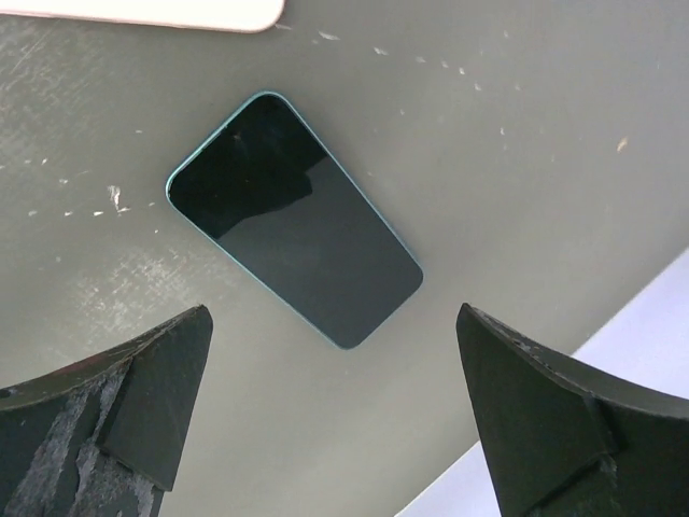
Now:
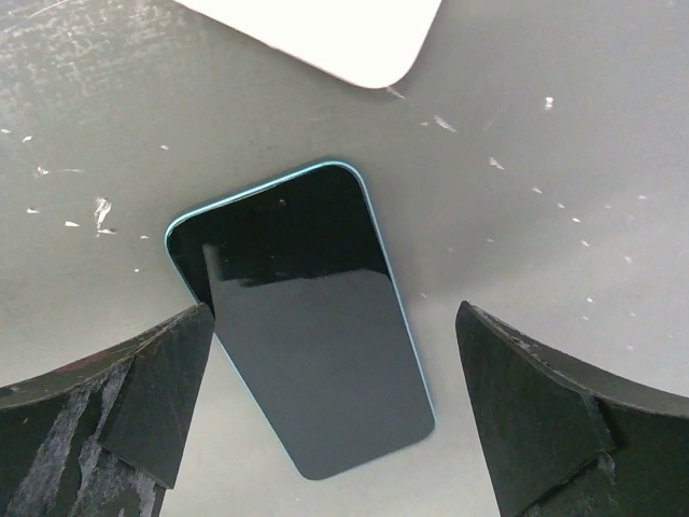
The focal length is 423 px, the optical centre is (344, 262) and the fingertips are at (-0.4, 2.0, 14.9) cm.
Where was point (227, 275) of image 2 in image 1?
[221, 210]
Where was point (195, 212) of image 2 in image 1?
[177, 171]
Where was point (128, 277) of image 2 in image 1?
[154, 238]
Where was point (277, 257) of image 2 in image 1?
[252, 181]
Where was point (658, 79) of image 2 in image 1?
out of view
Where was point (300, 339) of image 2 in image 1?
[294, 239]
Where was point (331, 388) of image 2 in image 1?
[332, 269]
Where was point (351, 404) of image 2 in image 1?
[352, 277]
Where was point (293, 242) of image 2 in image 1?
[257, 166]
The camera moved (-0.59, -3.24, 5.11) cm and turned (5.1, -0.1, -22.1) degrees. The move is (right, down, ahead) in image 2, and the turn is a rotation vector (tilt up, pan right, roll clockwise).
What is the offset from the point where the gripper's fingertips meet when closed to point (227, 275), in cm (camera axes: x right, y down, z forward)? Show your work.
Same point in image 1: (221, 210)
Lens distortion: small
Corrected for the turn = (221, 210) rotated by (-5.1, 0.1, 22.1) degrees = (244, 205)
Parallax in y = 205 - 275 = -70 px
Pixels from centre = 205 - 262 = -57 px
Depth = (focal length * move down - pixels from centre * move ahead) / parallax = (423 * (-3.24) - (-57) * 5.11) / (-70) = (-1370.52 - (-291.27)) / (-70) = -1079.25 / (-70) = 15.4 cm
Right of the camera = (x - centre x) * depth / focal length = (227 - 344) * 15.4 / 423 = -4.3 cm
Down from the camera = (y - centre y) * depth / focal length = (275 - 262) * 15.4 / 423 = 0.5 cm
From the fingertips = (right, down, depth) - fingertips = (-4.3, 0.5, 15.4) - (-0.4, 2.0, 14.9) = (-3.9, -1.5, 0.5) cm
Would closing now pinch that exact spot? no
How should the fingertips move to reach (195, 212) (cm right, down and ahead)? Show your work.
Same point in image 1: (177, 171)
Lens distortion: small
Corrected for the turn = (177, 171) rotated by (-5.1, 0.1, 22.1) degrees = (220, 154)
Parallax in y = 154 - 212 = -58 px
Pixels from centre = 154 - 262 = -108 px
Depth = (focal length * move down - pixels from centre * move ahead) / parallax = (423 * (-3.24) - (-108) * 5.11) / (-58) = (-1370.52 - (-551.88)) / (-58) = -818.64 / (-58) = 14.1 cm
Right of the camera = (x - centre x) * depth / focal length = (195 - 344) * 14.1 / 423 = -5.0 cm
Down from the camera = (y - centre y) * depth / focal length = (212 - 262) * 14.1 / 423 = -1.7 cm
From the fingertips = (right, down, depth) - fingertips = (-5.0, -1.7, 14.1) - (-0.4, 2.0, 14.9) = (-4.6, -3.7, -0.8) cm
Would closing now pinch that exact spot? no
